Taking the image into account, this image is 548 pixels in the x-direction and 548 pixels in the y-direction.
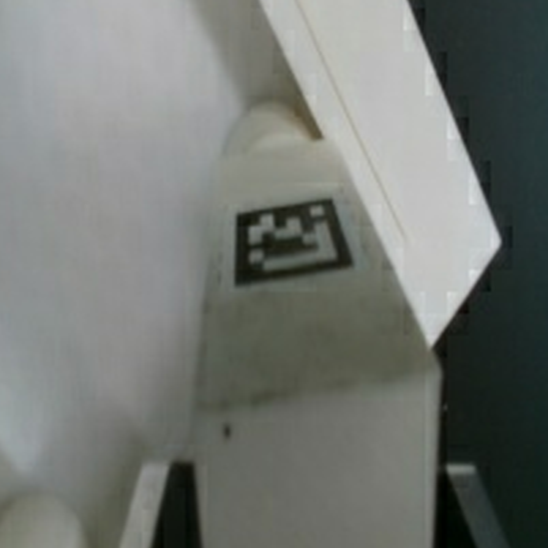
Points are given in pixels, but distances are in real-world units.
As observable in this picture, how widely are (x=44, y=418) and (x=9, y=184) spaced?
0.047 meters

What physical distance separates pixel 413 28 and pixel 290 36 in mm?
31

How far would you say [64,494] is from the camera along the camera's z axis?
0.157 meters

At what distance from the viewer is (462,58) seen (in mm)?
140

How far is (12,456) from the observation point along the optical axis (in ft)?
0.498

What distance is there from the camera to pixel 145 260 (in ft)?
0.463

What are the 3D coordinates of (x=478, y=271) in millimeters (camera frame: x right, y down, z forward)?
(59, 0, 125)

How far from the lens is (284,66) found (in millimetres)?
131

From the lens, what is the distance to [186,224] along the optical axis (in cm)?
14.0

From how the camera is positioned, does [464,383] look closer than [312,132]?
No

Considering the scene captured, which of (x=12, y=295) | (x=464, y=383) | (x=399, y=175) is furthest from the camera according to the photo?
(x=464, y=383)

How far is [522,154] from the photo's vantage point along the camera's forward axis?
5.89 inches

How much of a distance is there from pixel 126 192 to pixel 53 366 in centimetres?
4.4

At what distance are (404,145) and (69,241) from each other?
10.3 cm

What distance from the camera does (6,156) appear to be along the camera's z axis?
13.0 centimetres

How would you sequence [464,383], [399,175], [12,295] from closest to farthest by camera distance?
[399,175] < [12,295] < [464,383]

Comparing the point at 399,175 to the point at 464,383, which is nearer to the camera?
the point at 399,175

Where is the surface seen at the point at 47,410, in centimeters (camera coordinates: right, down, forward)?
(-7.8, 2.6, 14.9)

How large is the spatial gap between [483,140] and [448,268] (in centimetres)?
4.1

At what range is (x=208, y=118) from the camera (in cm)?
13.3

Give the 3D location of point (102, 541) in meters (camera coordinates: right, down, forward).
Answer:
(-0.064, 0.056, 0.163)
